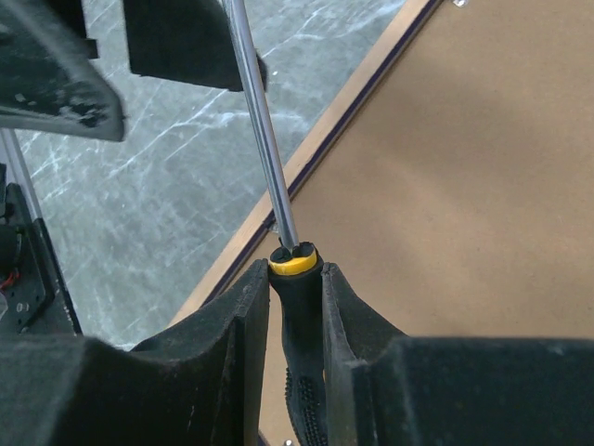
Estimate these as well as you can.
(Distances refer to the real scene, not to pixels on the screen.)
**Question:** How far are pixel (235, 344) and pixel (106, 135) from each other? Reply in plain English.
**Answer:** The distance separating pixel (235, 344) and pixel (106, 135) is roughly 6.9 cm.

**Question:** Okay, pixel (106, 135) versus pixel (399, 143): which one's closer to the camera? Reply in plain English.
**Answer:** In the depth comparison of pixel (106, 135) and pixel (399, 143), the closer one is pixel (106, 135).

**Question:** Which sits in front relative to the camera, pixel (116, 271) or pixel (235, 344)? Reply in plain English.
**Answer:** Between pixel (235, 344) and pixel (116, 271), the nearer to the camera turns out to be pixel (235, 344).

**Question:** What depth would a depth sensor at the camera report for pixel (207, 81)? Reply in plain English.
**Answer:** Pixel (207, 81) is at a depth of 19.3 cm.

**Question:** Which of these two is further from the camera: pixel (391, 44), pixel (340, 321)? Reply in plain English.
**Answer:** Between pixel (391, 44) and pixel (340, 321), the object deeper in the scene is pixel (391, 44).

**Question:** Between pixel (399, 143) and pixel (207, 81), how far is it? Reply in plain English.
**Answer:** The distance from pixel (207, 81) to pixel (399, 143) is 13.0 cm.

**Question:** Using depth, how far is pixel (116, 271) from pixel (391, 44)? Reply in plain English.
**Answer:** A straight line from pixel (116, 271) to pixel (391, 44) would be 32.8 cm long.

